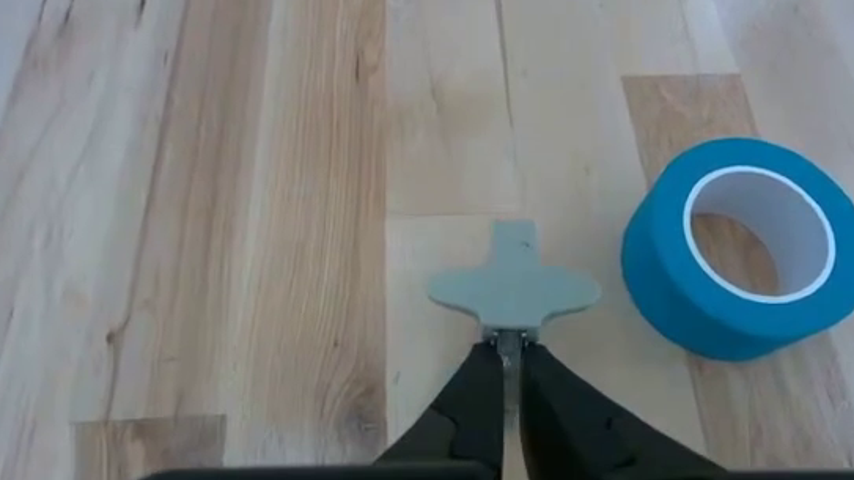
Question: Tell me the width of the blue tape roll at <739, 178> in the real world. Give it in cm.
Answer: Approximately 6.6 cm.

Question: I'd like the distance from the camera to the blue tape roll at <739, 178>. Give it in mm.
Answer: Close to 150 mm.

